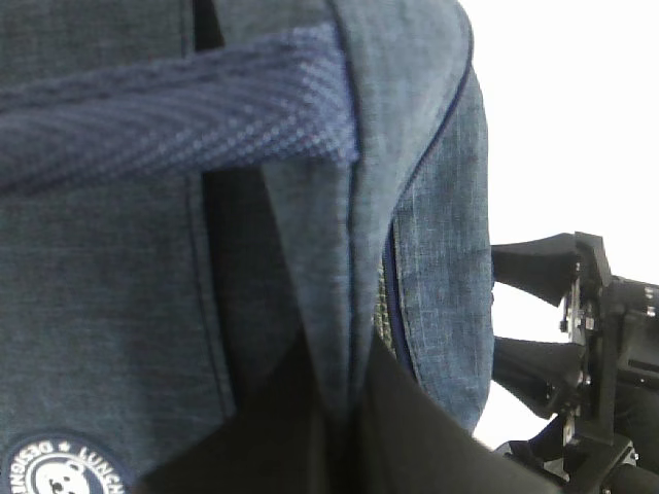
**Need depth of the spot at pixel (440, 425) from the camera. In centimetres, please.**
7.5 cm

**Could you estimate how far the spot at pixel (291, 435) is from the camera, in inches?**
2.8 in

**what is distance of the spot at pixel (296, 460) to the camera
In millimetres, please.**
65 mm

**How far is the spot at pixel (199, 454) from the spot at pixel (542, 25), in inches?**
21.3 in

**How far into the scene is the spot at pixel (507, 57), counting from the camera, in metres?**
0.468 m

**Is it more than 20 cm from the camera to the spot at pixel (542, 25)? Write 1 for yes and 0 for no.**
1

